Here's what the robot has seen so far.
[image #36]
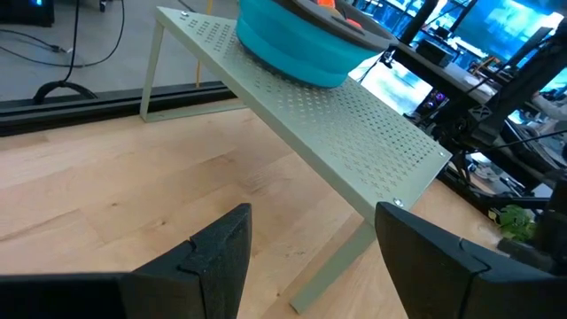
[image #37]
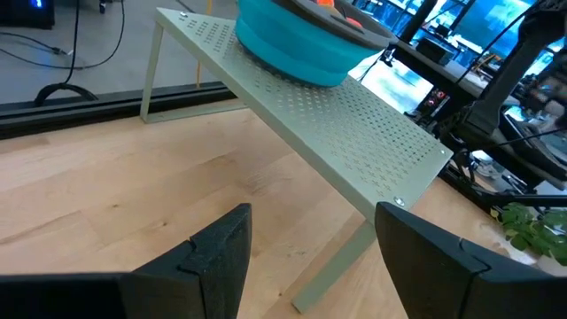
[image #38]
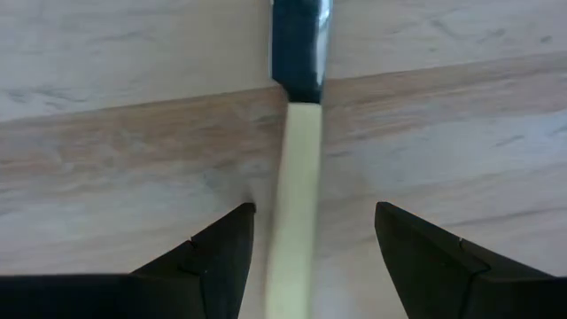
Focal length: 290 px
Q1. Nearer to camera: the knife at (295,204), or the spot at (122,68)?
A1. The spot at (122,68)

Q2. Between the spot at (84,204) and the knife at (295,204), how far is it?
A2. ~7.2 cm

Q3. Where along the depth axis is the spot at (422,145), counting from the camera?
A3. ~10.4 cm

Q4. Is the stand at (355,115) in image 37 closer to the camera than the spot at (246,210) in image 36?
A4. No

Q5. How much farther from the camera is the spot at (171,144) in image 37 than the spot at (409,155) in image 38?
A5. 27.8 cm

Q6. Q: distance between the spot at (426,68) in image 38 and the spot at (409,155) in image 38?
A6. ~3.1 cm

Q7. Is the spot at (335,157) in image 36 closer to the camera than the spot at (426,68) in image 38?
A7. No

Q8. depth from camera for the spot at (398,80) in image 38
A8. ~9.1 cm

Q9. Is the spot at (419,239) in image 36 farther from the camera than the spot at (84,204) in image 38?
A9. No

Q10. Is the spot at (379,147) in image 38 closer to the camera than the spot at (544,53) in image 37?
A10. Yes

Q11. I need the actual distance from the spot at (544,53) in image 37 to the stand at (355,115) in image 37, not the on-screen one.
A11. ~57.4 cm

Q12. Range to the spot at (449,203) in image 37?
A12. ~60.2 cm

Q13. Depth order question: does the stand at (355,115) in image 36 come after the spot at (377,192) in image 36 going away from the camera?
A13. Yes

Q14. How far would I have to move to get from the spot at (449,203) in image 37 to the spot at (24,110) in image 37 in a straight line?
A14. ~70.8 cm

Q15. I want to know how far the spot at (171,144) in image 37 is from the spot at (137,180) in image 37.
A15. ~8.1 cm

